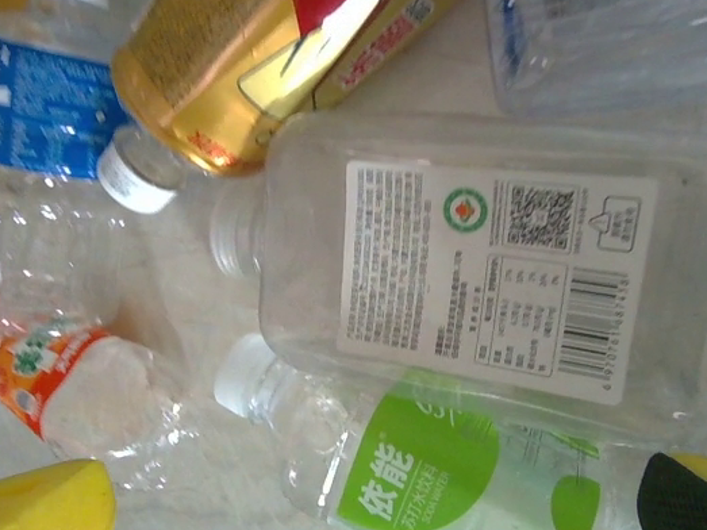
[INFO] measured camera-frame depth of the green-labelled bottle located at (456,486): 15.8cm
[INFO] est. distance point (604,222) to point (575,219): 0.7cm
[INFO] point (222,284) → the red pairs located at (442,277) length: not in frame
